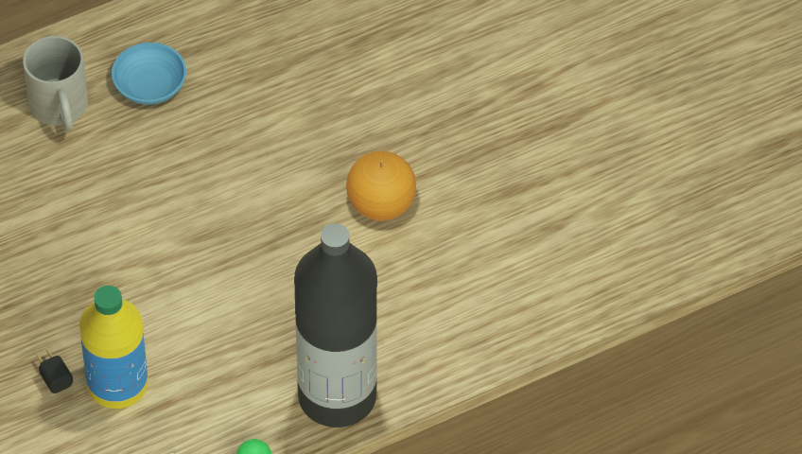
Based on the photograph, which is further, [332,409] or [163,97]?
[163,97]

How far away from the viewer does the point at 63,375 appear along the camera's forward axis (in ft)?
12.49

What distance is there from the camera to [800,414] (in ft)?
15.32

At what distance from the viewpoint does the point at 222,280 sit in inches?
154.05

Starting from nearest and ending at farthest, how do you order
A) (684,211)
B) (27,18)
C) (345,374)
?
(345,374), (684,211), (27,18)

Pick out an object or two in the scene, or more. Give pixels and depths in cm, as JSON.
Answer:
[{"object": "mug", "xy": [56, 81], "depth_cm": 397.0}, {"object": "bowl", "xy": [148, 73], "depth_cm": 407.6}]

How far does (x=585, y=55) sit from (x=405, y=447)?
0.76 meters

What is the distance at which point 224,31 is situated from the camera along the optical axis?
411.8cm

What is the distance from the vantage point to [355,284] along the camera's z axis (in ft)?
11.82

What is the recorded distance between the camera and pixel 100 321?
3.70 m

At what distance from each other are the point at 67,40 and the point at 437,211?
477mm

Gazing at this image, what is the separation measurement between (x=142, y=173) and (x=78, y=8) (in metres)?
1.11

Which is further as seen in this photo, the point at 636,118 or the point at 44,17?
the point at 44,17

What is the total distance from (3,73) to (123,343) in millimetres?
508

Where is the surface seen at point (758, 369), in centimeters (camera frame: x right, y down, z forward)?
(49.2, 19.5, 471.1)

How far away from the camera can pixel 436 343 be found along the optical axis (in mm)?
3866

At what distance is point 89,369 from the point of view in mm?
3769

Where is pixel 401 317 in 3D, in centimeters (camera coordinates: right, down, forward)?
(0.1, 10.2, 388.6)
